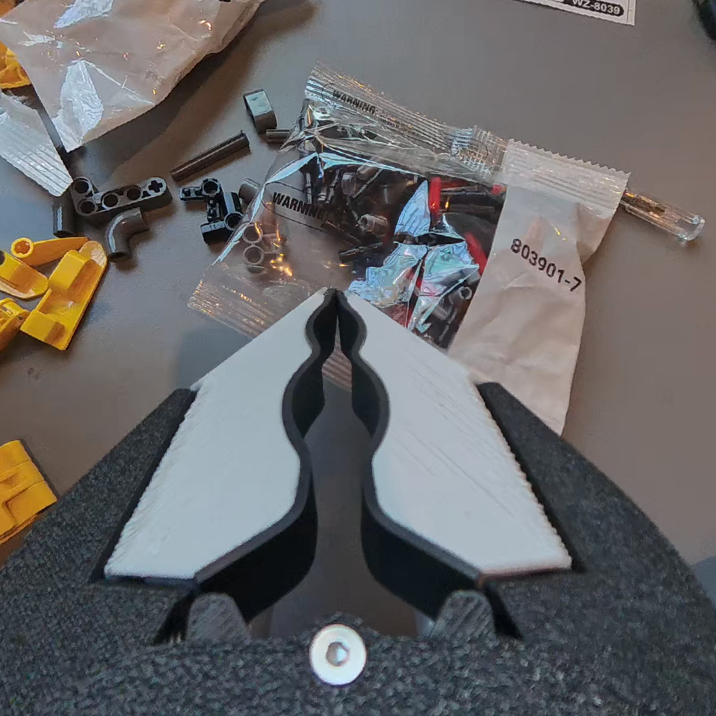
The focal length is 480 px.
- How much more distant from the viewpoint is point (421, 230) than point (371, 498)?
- 9.3 cm
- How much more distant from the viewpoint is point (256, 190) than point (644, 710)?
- 12.4 cm
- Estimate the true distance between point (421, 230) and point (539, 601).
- 13.0 cm
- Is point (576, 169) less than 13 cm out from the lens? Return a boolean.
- false
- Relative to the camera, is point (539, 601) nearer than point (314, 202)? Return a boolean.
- true
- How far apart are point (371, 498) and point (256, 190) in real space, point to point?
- 13.5 cm
